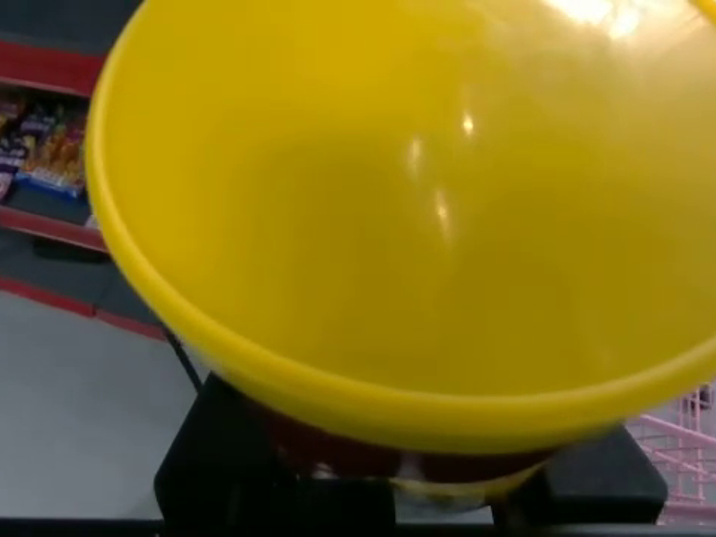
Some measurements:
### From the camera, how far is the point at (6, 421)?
The point at (6, 421) has a depth from the camera of 4.1 feet.

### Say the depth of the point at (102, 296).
From where the picture was taken, the point at (102, 296) is about 4.2 feet away.

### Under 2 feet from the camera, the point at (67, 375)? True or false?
false

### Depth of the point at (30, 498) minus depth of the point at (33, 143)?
With the point at (33, 143) set to zero depth, the point at (30, 498) sits at 0.6 feet.

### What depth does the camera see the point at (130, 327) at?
In camera coordinates, the point at (130, 327) has a depth of 4.2 feet.

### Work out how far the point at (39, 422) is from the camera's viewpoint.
The depth of the point at (39, 422) is 4.1 feet.

